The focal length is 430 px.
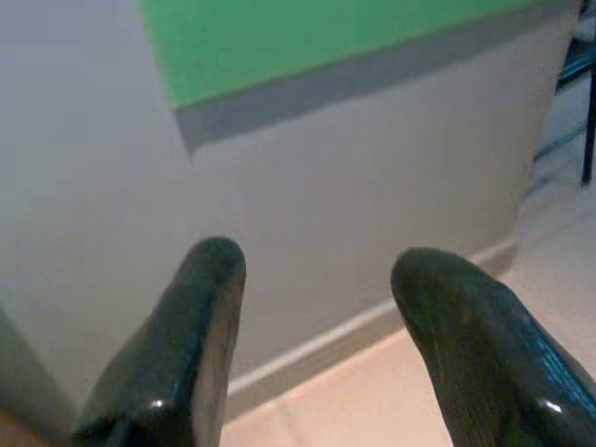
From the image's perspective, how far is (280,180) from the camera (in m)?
0.566

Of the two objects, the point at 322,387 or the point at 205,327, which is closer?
the point at 205,327

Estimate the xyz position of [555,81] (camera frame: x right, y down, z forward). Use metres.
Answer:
(0.469, -0.260, 0.798)

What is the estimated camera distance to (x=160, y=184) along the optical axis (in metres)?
0.481

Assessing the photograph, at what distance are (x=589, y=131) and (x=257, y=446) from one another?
1110mm

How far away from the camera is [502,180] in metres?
0.858

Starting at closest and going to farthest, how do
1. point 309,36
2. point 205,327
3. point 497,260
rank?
1. point 205,327
2. point 309,36
3. point 497,260

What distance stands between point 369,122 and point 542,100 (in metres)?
0.426

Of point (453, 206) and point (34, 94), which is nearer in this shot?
point (34, 94)

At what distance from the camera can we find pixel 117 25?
0.374 metres

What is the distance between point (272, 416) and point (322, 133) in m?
0.571

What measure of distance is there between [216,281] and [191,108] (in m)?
0.405

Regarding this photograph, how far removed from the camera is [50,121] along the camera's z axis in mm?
393

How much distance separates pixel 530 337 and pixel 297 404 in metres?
0.861

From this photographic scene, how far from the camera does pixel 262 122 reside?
0.502 m

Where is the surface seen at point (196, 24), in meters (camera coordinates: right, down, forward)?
(-0.090, -0.177, 0.386)

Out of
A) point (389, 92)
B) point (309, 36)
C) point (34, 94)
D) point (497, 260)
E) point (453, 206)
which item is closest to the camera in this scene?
point (34, 94)

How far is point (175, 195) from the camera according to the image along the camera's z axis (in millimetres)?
498

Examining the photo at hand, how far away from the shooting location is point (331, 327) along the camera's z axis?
840 millimetres

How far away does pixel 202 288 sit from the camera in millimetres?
74

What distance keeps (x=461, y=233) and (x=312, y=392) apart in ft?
1.443

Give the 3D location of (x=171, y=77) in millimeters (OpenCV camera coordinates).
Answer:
(-117, -134, 399)

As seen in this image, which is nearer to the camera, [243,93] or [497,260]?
[243,93]
